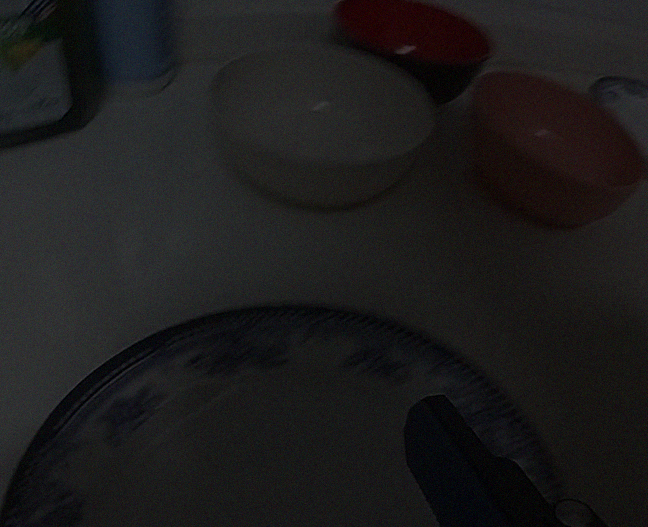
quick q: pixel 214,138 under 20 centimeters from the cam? Nope.
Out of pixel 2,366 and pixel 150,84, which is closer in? Checking pixel 2,366 against pixel 150,84, the one with less depth is pixel 2,366.
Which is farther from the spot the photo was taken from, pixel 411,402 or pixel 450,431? Comparing how far pixel 411,402 and pixel 450,431 are from the camera, the farther is pixel 411,402.
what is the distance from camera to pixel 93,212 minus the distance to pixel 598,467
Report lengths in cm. Measured from the camera, pixel 93,212 sits behind pixel 598,467 by 6.0 centimeters.
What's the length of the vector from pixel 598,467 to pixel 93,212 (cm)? Measured point to point, pixel 598,467 and pixel 93,212 are 29.4 centimeters apart.
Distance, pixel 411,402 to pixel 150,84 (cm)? The distance of pixel 411,402 from pixel 150,84 is about 28.1 centimeters.
